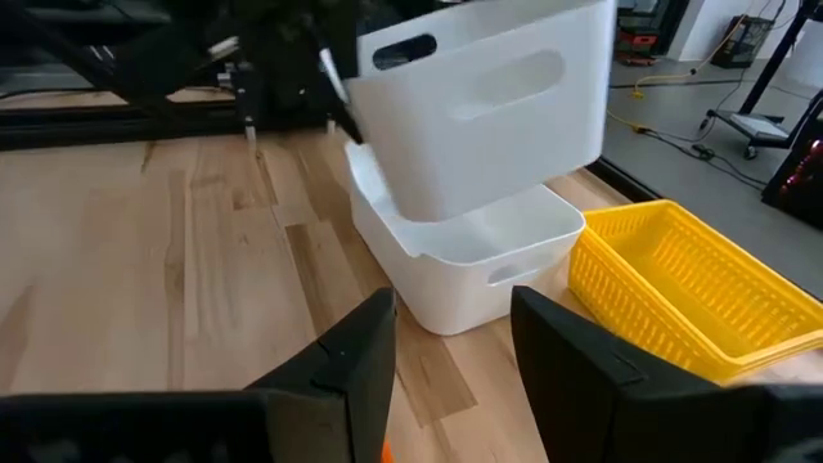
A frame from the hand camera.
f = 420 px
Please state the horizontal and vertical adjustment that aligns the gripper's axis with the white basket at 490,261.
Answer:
Right 3.6 centimetres and down 6.0 centimetres.
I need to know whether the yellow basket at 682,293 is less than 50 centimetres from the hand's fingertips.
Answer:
Yes.
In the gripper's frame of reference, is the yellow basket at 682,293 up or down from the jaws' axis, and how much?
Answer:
Down 12.8 centimetres.
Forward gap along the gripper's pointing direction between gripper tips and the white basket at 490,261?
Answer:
Roughly 15.9 centimetres.
